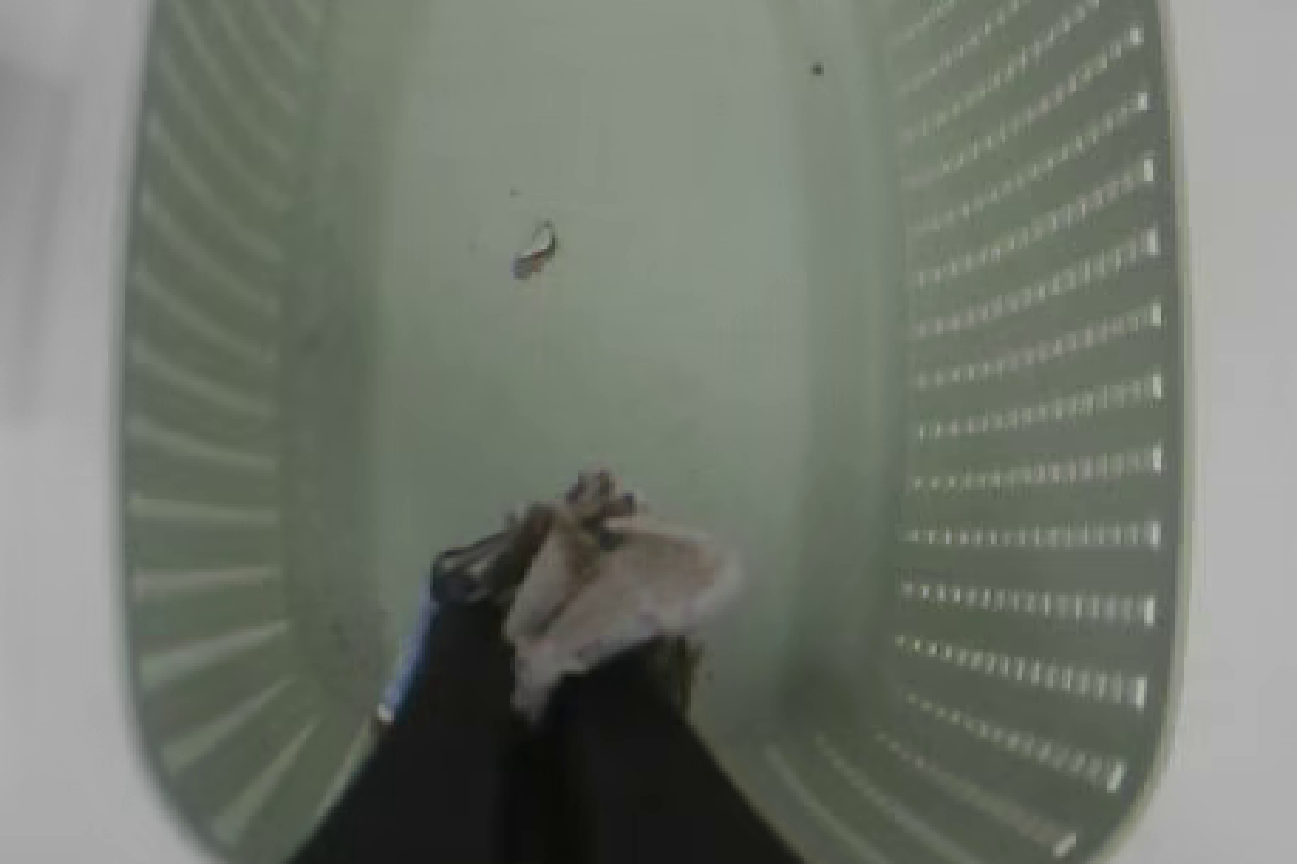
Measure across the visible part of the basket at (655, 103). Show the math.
True size ~ 15.9 cm
Edge pixels: (126, 328), (1182, 328)
Size in the image = 1182 - 126 = 1056 px
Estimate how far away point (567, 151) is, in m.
0.303
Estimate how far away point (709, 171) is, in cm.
30.4
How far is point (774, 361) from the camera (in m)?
0.296
